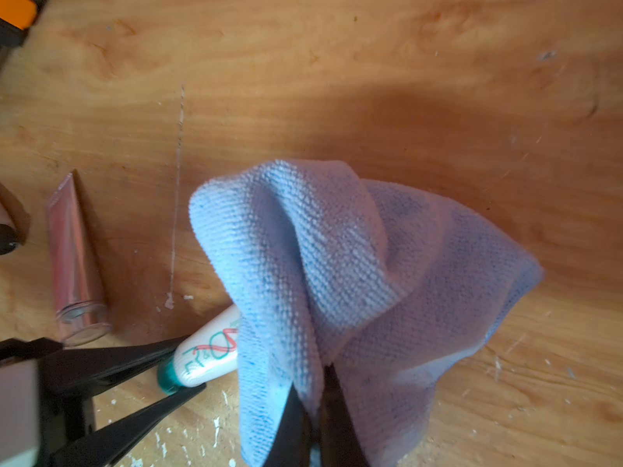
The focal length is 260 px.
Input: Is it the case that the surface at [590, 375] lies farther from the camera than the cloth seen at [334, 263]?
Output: yes
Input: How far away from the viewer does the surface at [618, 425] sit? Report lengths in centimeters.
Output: around 12.2 cm
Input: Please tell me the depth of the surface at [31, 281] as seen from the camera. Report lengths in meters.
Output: around 0.302 m
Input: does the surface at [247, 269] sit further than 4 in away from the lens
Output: no
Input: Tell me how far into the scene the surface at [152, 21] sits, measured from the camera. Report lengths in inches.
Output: around 9.6 in
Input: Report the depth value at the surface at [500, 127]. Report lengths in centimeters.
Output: around 14.2 cm
